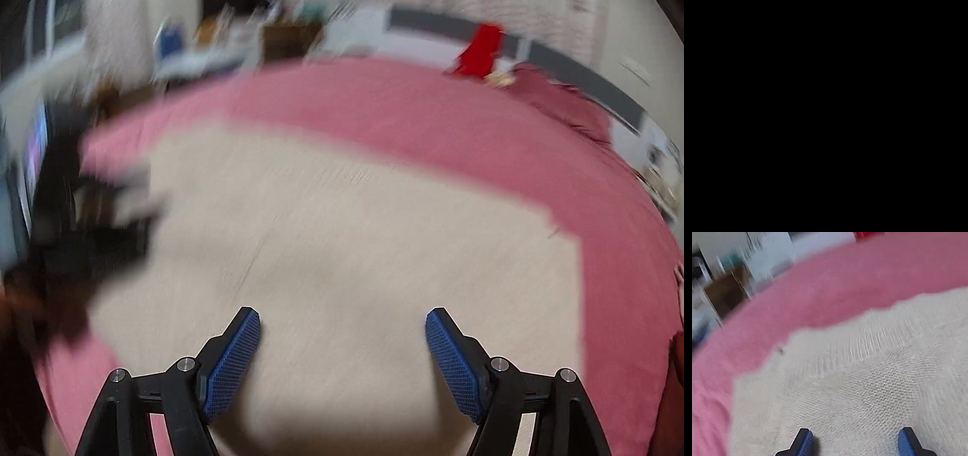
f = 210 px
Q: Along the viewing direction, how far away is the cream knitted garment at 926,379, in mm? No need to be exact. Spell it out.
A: One hundred eighteen millimetres
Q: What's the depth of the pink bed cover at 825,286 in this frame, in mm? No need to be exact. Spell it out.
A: Four hundred fifty-five millimetres
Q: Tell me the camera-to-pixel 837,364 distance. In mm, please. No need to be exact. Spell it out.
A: One hundred sixty-six millimetres
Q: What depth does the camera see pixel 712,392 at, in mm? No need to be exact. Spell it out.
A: Two hundred sixty-three millimetres
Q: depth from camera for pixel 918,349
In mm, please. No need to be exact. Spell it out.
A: One hundred forty millimetres
